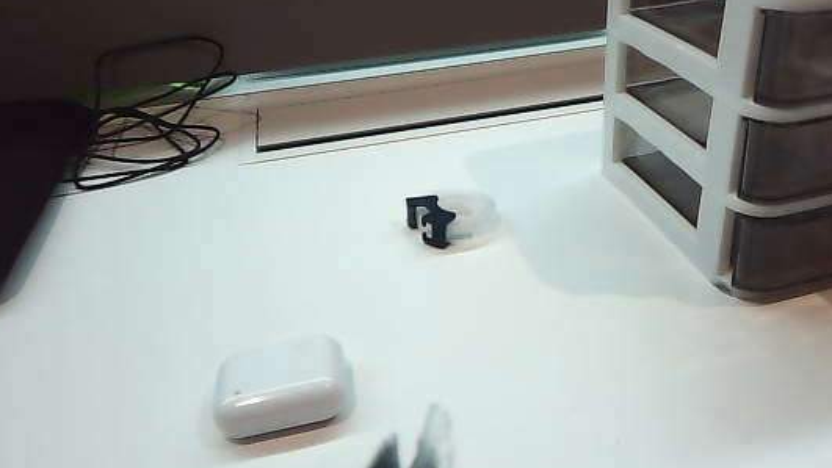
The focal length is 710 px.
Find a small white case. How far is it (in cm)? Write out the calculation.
Position in the image: (282, 384)
Edge pixels: (271, 345), (291, 432)
Span in the image = sqrt((291 - 271)**2 + (432 - 345)**2) = 89 px
Physical span ~ 3.9 cm
Depth = focal length * physical span / span in the image = 710 * 3.9 / 89 = 31.1 cm
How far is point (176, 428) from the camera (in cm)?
30.8
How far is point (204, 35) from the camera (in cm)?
65.8
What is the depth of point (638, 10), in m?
0.426
